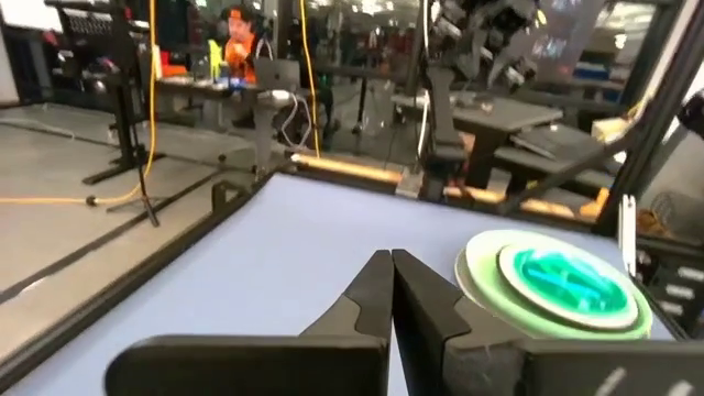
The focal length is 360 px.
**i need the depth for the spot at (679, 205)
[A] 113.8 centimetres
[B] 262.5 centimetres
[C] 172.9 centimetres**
A

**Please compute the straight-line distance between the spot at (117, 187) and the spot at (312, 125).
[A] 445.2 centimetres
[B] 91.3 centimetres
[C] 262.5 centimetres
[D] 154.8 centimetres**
D

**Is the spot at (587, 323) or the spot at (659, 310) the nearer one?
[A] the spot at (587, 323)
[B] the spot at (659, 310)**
A

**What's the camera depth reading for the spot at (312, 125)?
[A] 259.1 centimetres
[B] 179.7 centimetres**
A

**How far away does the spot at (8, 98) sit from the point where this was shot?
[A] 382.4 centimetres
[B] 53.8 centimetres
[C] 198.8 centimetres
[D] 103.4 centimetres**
A

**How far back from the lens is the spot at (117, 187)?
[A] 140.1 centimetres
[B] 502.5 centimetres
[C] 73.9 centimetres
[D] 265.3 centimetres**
D

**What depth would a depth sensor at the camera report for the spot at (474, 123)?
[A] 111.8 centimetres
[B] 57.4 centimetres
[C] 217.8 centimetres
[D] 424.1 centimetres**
A

